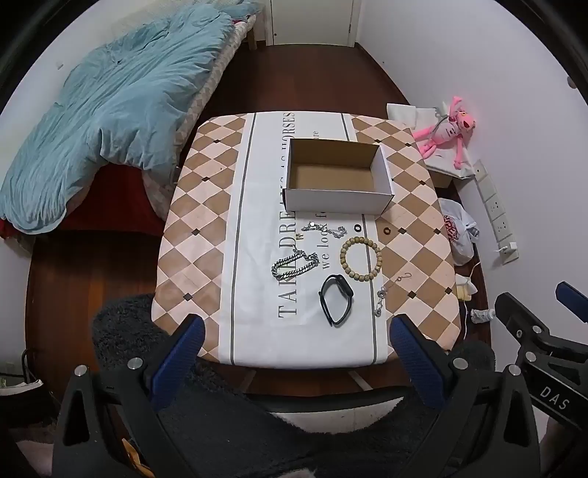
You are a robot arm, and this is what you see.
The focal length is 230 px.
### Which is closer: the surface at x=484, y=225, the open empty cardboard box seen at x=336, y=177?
The open empty cardboard box seen at x=336, y=177

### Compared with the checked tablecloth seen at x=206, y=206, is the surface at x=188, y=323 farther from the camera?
No

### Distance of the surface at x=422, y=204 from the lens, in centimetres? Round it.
41 centimetres

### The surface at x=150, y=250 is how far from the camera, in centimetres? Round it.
84 centimetres

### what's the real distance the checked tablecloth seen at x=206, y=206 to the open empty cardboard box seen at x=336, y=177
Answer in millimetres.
261 millimetres

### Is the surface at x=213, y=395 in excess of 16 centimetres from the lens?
Yes

